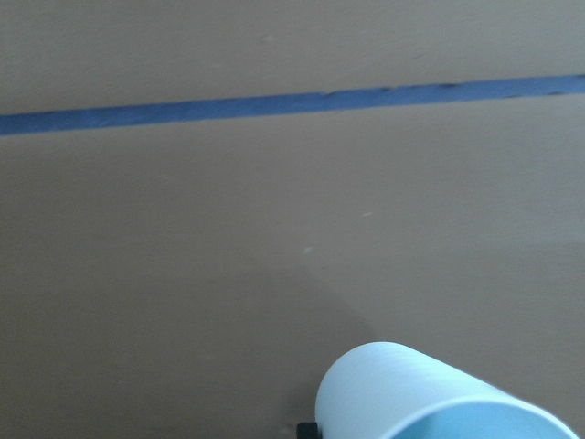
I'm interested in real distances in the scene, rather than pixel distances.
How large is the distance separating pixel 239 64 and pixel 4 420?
0.677 ft

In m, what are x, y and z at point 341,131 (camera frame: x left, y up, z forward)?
(-0.024, 0.045, 0.212)

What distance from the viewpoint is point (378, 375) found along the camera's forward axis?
0.173m

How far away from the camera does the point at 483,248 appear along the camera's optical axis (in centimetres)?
21.4

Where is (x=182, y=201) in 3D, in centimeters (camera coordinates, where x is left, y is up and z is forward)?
(5.4, 1.0, 20.8)

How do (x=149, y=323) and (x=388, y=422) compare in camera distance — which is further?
(x=149, y=323)

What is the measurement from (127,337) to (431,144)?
177mm

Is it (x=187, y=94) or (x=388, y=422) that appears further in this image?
(x=187, y=94)

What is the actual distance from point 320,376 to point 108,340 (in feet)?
0.342

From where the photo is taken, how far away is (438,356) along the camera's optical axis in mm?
212

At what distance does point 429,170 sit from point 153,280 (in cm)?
14.7

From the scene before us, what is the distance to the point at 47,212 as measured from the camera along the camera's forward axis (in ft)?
0.673

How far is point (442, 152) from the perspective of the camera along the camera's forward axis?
21.4cm

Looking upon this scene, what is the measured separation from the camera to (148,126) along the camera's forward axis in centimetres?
20.8

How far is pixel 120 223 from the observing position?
0.207 metres

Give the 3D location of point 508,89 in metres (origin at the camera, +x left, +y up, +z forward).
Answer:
(-0.109, 0.067, 0.215)

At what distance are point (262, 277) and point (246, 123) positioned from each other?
76 millimetres

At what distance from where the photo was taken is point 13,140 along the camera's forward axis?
205mm

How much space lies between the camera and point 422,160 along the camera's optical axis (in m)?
0.213

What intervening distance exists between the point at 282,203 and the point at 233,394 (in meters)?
0.096
